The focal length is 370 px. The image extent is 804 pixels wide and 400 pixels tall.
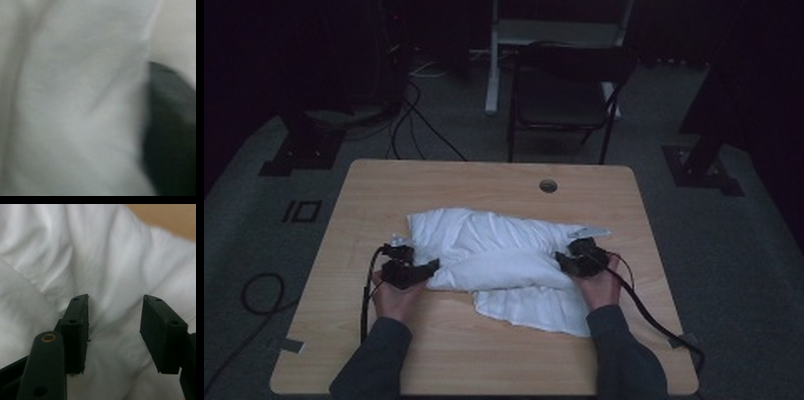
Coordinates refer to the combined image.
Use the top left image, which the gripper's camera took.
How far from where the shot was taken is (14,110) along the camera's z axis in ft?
0.282

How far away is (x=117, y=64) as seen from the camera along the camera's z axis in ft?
0.311

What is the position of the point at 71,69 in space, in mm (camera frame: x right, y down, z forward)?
(-7, -7, 90)

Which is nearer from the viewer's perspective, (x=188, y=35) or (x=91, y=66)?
(x=91, y=66)

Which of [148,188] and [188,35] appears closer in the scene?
[148,188]

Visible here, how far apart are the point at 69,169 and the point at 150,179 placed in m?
0.019

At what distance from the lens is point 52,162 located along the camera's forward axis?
8.4 centimetres

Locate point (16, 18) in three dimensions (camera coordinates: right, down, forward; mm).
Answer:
(-21, -20, 93)

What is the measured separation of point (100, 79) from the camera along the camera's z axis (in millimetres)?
93

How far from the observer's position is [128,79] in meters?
0.096

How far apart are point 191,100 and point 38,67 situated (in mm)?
35

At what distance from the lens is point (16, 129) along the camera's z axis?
0.279 ft

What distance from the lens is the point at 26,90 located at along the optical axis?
8.6cm

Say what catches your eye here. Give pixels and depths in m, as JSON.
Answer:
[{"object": "white fabric", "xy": [69, 45], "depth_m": 0.091}]

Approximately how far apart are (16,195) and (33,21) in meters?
0.043

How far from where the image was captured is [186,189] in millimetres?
81
